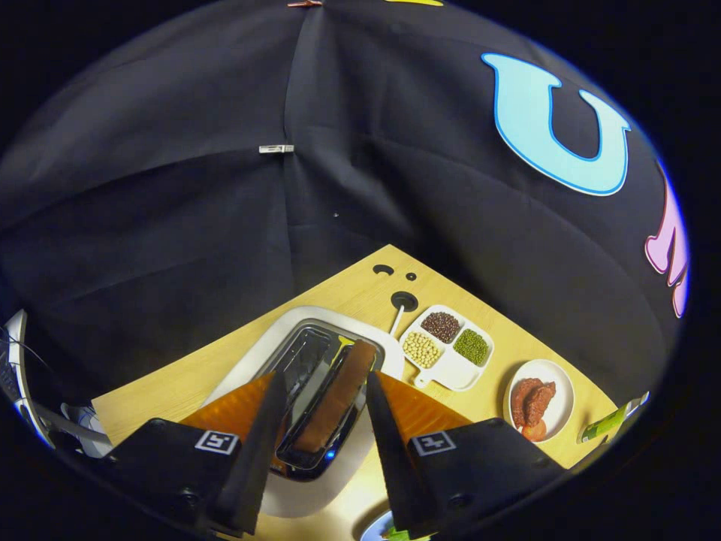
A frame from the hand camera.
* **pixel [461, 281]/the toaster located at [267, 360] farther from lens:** pixel [461, 281]
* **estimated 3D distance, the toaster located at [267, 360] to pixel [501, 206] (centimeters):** 48.9
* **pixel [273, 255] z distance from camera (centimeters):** 80.3
